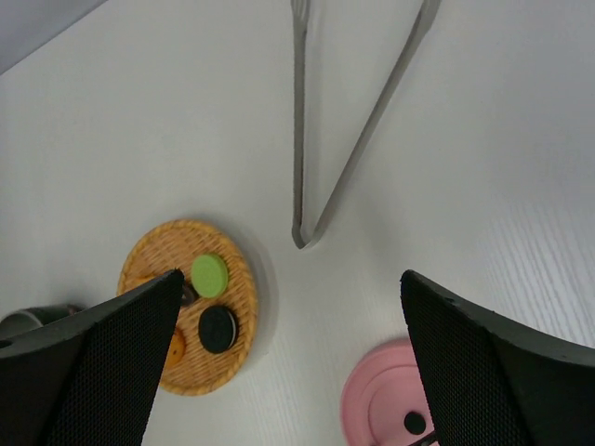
Along the viewing direction, how far away is the surface at (78, 231), in cm? No need to be exact.
Around 47 cm.

What's the camera depth reading for the surface at (230, 388), in cm? No need to be exact.
Around 37 cm.

I'd like the distance from the camera to the surface at (398, 37). Give it in cm. No need to be exact.
Around 32 cm.

Taking depth into account, what's the distance between the surface at (104, 248) and the surface at (371, 234), in cm? No need to be exact.
Around 33 cm.

how far away is the surface at (371, 234) from the camera in this shot
Give it in cm. No need to be exact.
Around 32 cm.

Taking depth into account, what's the distance between the surface at (78, 231) and the surface at (230, 388), in cm? No need to be exact.
Around 28 cm.

In three-dimensional space, how far apart are the surface at (398, 37) and the surface at (62, 393), in cm? No need to be exact.
Around 35 cm.

Compute the depth of the surface at (94, 98) in camera coordinates. Give it in cm. No need to be exact.
Around 47 cm.

